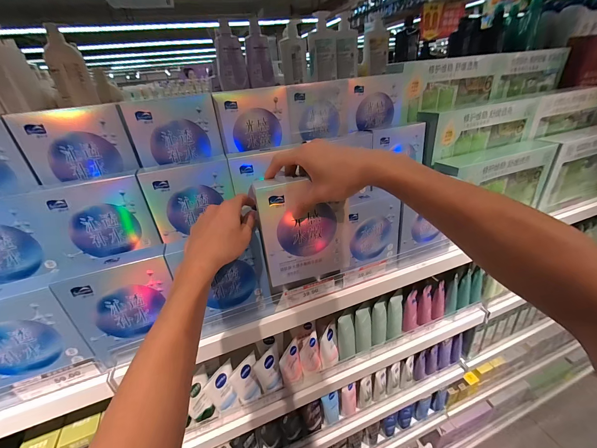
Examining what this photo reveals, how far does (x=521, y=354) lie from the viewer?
1172 mm

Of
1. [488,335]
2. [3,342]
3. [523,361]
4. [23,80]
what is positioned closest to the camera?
[3,342]

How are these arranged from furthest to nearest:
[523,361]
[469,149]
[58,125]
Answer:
[523,361], [469,149], [58,125]

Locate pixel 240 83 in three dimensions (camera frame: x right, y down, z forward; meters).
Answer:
(-0.193, -0.470, 0.866)

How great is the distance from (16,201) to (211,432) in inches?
22.40

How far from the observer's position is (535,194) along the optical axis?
26.46 inches

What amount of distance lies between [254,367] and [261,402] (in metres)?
0.093

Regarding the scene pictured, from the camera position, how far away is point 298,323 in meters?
0.490

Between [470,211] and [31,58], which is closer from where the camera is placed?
[470,211]

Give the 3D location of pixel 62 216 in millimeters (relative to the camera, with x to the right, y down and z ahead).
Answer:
(-357, -12, 393)

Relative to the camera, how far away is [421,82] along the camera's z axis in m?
0.613

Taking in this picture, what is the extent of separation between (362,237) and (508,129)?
19.18 inches

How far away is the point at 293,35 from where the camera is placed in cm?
84.3

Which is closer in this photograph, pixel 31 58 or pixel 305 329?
pixel 305 329

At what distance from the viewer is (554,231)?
227 millimetres

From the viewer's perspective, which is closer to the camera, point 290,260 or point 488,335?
point 290,260

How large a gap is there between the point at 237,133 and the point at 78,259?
0.345 m

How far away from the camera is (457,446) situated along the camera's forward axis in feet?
4.287

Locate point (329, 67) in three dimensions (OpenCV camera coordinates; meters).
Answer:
(0.110, -0.546, 0.905)

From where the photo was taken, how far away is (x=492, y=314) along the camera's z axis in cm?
78.4

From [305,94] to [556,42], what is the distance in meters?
1.287

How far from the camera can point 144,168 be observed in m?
0.455

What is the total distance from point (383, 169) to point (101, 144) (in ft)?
1.437
